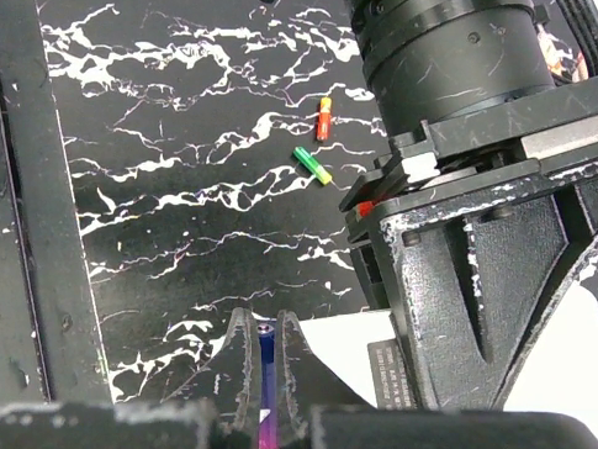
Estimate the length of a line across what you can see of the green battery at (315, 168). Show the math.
Physical span ≈ 4.5 cm
Opposite edges: (295, 148), (329, 182)
Span in pixels = √((329 - 295)² + (182 - 148)²) = 48 px
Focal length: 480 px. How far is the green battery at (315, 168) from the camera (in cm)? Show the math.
Depth = focal length · physical span / span in pixels = 480 · 4.5 / 48 = 45.0 cm
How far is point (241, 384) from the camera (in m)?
0.089
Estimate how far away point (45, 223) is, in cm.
37.1
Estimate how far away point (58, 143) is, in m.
0.388
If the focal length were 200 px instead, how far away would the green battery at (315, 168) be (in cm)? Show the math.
Depth = focal length · physical span / span in pixels = 200 · 4.5 / 48 = 18.8 cm
